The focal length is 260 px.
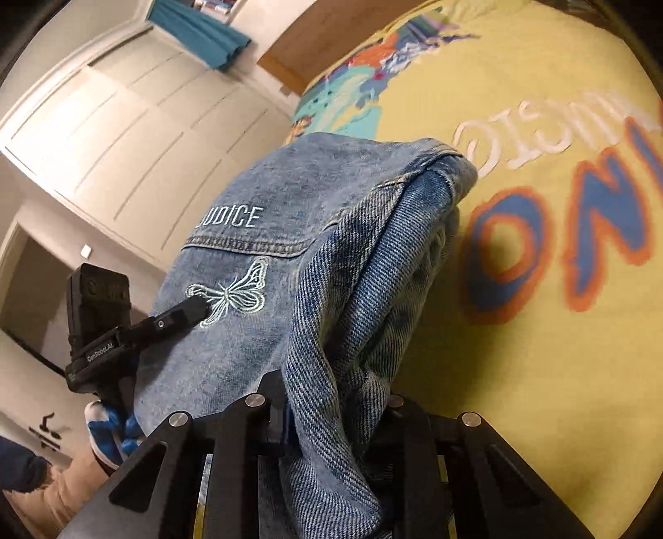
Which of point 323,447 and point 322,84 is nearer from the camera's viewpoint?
point 323,447

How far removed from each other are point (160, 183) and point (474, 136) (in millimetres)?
1332

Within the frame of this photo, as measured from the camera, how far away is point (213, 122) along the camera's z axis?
1.233 metres

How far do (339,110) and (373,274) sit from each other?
849mm

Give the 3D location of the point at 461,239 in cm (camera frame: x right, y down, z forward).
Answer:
(10.9, -3.6, 18.5)

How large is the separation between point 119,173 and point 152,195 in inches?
9.23

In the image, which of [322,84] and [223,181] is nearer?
[322,84]

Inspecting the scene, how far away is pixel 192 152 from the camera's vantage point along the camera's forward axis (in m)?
1.145

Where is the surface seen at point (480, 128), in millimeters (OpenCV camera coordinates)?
(181, -182, 219)

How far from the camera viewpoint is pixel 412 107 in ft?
1.194

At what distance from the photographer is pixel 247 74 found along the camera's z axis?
1.337 meters

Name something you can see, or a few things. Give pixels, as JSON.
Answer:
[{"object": "denim jacket", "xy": [257, 248]}]

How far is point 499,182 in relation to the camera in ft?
0.581

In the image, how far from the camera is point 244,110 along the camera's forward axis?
1.387 meters

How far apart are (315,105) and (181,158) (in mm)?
756

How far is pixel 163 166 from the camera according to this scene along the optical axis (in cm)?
103.1

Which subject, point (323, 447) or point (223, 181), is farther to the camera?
point (223, 181)

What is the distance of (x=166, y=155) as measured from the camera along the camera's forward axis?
3.418 feet
